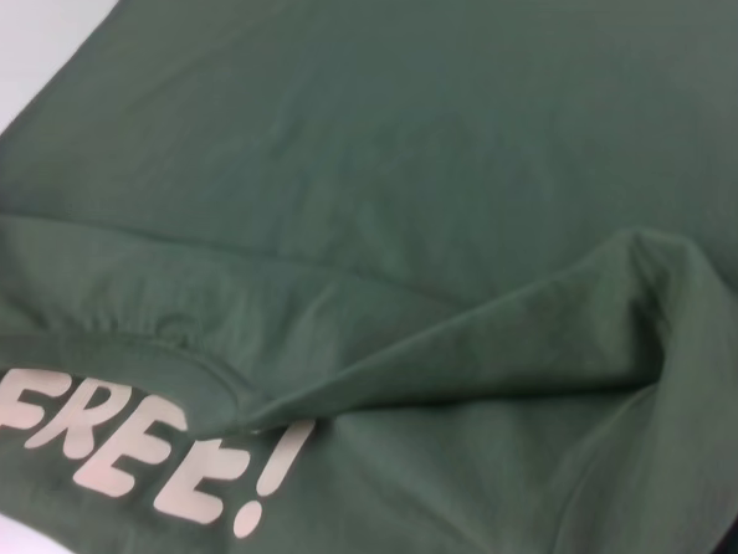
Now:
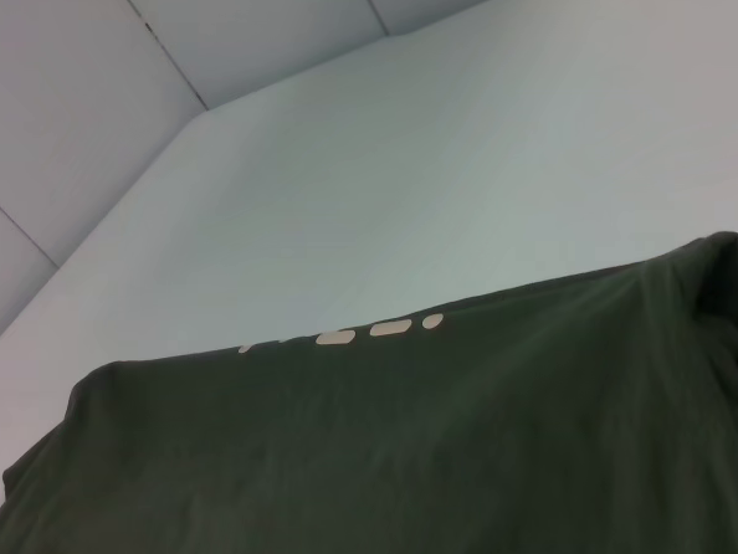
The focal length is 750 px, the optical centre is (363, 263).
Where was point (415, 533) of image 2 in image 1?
[441, 292]
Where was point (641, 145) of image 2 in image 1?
out of view
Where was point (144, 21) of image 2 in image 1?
out of view
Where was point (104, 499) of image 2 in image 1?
[65, 203]
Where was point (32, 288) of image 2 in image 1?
out of view
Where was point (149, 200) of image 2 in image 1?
out of view
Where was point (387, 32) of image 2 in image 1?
out of view
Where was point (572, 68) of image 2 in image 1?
out of view
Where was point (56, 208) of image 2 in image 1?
out of view
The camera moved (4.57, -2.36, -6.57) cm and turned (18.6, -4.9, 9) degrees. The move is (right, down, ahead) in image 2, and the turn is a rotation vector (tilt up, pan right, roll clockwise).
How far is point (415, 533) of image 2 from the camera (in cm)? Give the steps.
Match in image 1: (441, 292)
Lens distortion: small
With the camera's turn undone = (441, 292) rotated by (-18.6, 4.9, -9) degrees = (538, 530)
Parallax in x = 538 − 415 = 123 px
Pixels from centre = 538 − 363 = 175 px
Depth = (focal length × move right − pixels from centre × move ahead) / parallax = (750 × 4.57 − 175 × (-6.57)) / 123 = (3427.5 − (-1149.75)) / 123 = 4577.25 / 123 = 37.2 cm
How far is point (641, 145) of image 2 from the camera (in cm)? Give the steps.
Match in image 1: out of view, so can't triangulate
Depth ≈ 52.1 cm
